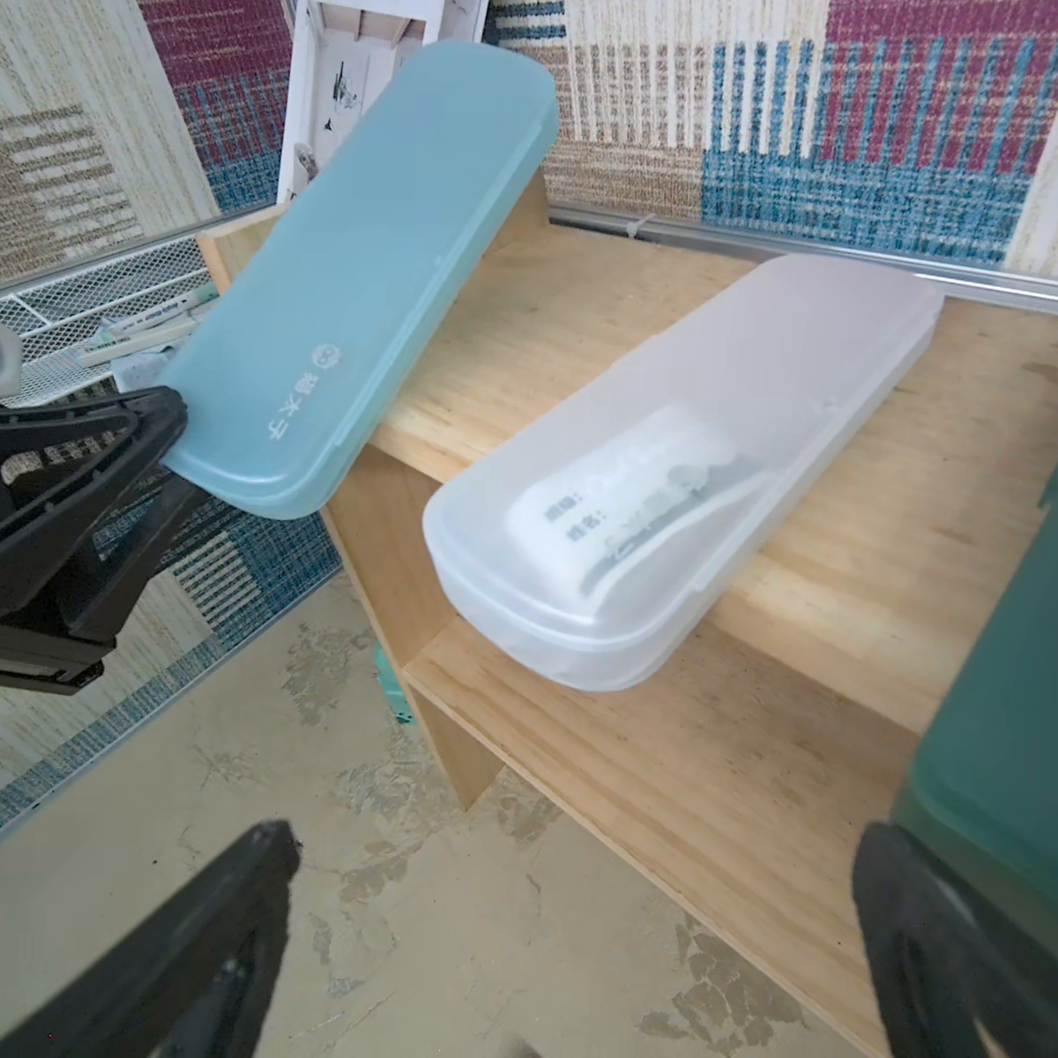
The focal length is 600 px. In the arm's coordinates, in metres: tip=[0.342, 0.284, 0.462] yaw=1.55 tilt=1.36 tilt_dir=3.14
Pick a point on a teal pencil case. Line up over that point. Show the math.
Teal pencil case: at (361, 284)
Where the gripper would land: (578, 865)
Error right in the picture ~ -0.082 m
Error up in the picture ~ 0.186 m
Picture right, in the arm's axes = (cos(yaw), sin(yaw)) = (cos(1.55), sin(1.55)) = (0.021, 1.000)
Picture up, in the arm's axes = (-sin(yaw), cos(yaw)) = (-1.000, 0.021)
Move = error right * picture right + error up * picture up = -0.082 * (0.021, 1.000) + 0.186 * (-1.000, 0.021) = (-0.188, -0.078) m
New position = tip + move = (0.342, 0.284) + (-0.188, -0.078) = (0.154, 0.206) m
Length of the move = sqrt((-0.188)**2 + (-0.078)**2) = 0.204 m
Lined up before moving (within 0.02 m)? 0.204 >= 0.02, so no
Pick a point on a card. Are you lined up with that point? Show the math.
Card: at (616, 512)
Where the gripper would land: (578, 865)
Error right in the picture ~ 0.009 m
Error up in the picture ~ 0.074 m
Picture right, in the arm's axes = (cos(yaw), sin(yaw)) = (cos(1.55), sin(1.55)) = (0.021, 1.000)
Picture up, in the arm's axes = (-sin(yaw), cos(yaw)) = (-1.000, 0.021)
Move = error right * picture right + error up * picture up = 0.009 * (0.021, 1.000) + 0.074 * (-1.000, 0.021) = (-0.074, 0.011) m
New position = tip + move = (0.342, 0.284) + (-0.074, 0.011) = (0.268, 0.295) m
Length of the move = sqrt((-0.074)**2 + 0.011**2) = 0.075 m
Lined up (within 0.02 m)? 0.075 >= 0.02, so no
